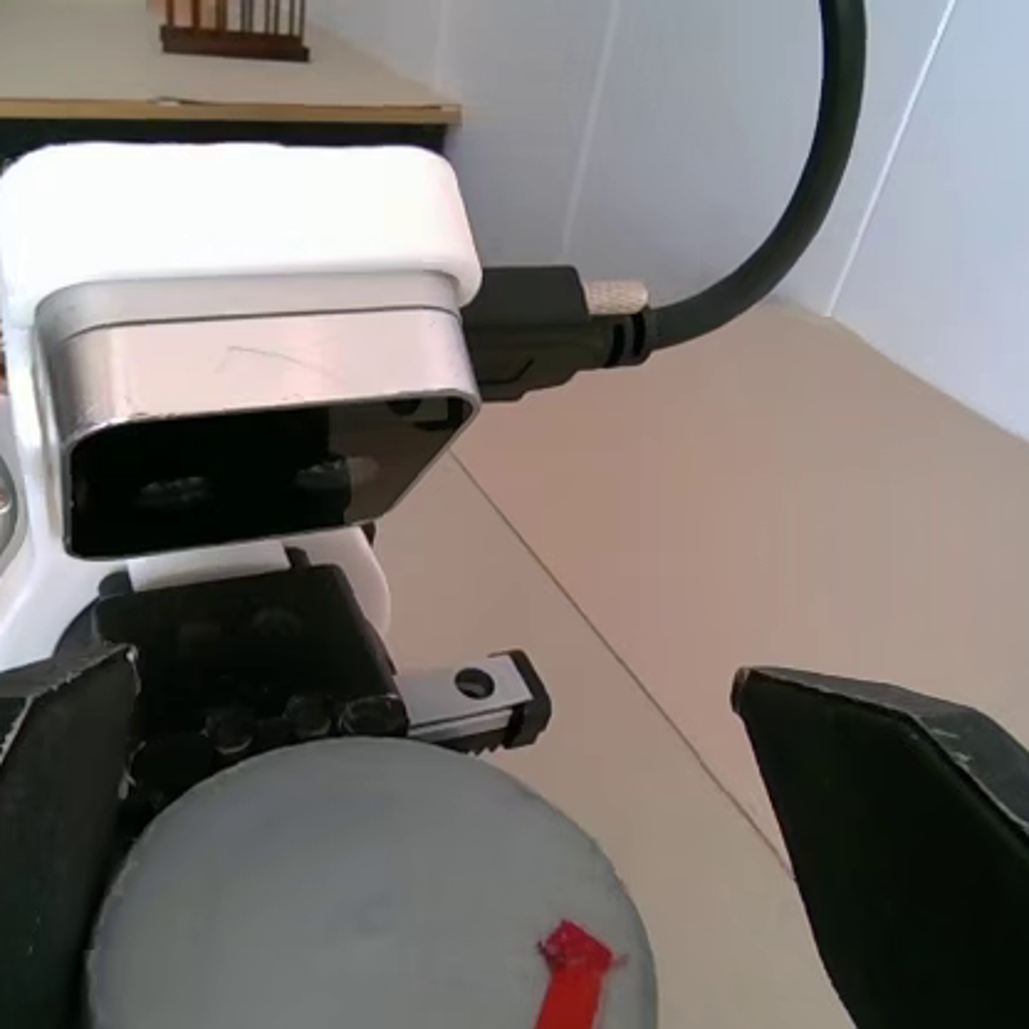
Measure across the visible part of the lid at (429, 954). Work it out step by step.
Actual span ~ 4.8 cm
Opposite edges: (110, 897), (656, 995)
Span in pixels = sqrt((656 - 110)**2 + (995 - 897)**2) = 555 px
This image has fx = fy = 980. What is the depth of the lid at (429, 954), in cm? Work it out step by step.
Depth = focal length * actual span / span in pixels = 980 * 4.8 / 555 = 8.5 cm
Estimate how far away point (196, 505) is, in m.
0.108
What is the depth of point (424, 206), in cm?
9.6
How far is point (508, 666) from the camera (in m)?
0.157
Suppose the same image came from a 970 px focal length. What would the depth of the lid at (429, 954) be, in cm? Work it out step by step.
Depth = focal length * actual span / span in pixels = 970 * 4.8 / 555 = 8.4 cm
